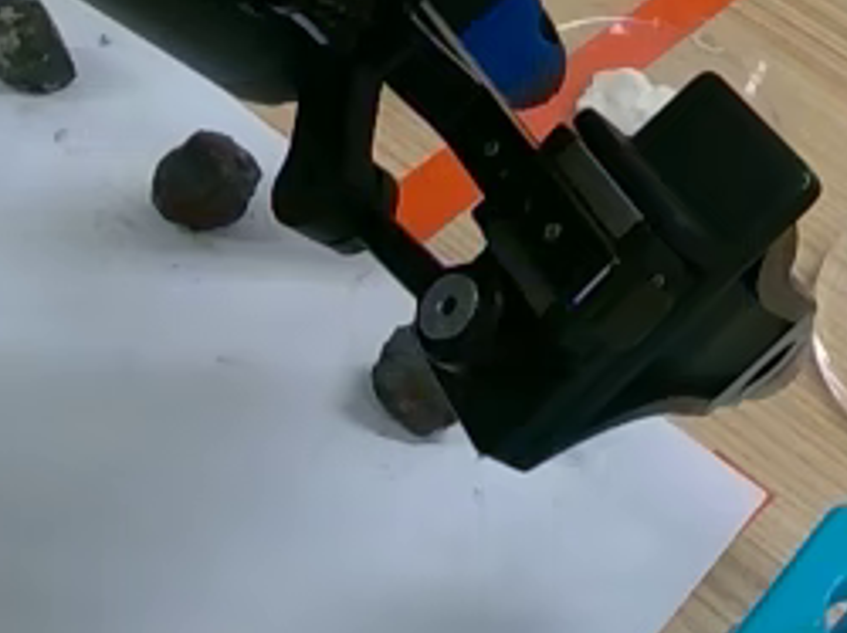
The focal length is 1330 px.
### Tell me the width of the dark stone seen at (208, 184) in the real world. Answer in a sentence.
A gripper closing on the dark stone seen at (208, 184) needs an opening of about 2.7 centimetres.

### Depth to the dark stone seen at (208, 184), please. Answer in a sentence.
Along the camera's viewing axis, the dark stone seen at (208, 184) is 34.4 centimetres out.

